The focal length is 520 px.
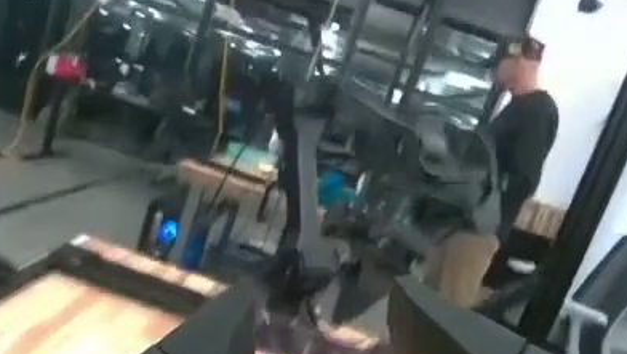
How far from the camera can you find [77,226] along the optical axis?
3.546 metres

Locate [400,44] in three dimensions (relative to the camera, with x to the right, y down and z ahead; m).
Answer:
(0.806, -1.234, 4.985)

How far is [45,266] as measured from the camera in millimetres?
775

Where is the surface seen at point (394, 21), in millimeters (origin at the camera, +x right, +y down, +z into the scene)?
(742, -1435, 4960)

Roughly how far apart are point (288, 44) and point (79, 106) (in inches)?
92.30

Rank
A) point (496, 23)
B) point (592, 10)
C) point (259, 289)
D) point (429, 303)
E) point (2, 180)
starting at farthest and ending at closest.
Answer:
point (496, 23) > point (592, 10) > point (2, 180) > point (259, 289) > point (429, 303)

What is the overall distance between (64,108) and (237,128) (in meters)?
1.838

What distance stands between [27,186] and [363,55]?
3173 mm

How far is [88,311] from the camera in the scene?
0.707 meters

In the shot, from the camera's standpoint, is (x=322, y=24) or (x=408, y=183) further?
(x=322, y=24)

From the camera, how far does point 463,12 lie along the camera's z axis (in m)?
4.898

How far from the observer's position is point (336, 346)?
2.631 ft

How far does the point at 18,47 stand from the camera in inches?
201.92

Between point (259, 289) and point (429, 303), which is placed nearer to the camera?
point (429, 303)

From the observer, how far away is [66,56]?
4738 millimetres

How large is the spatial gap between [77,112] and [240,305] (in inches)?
233.52

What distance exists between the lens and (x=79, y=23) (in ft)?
16.392

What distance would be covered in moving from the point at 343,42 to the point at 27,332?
4666 millimetres

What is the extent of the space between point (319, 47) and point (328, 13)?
0.316m

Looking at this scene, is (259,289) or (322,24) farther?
(322,24)

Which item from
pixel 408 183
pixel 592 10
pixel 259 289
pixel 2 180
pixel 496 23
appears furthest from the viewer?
pixel 496 23

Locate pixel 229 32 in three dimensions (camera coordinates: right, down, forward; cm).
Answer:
(-81.0, -137.1, 500.2)

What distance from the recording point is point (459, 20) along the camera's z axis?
491.9 cm
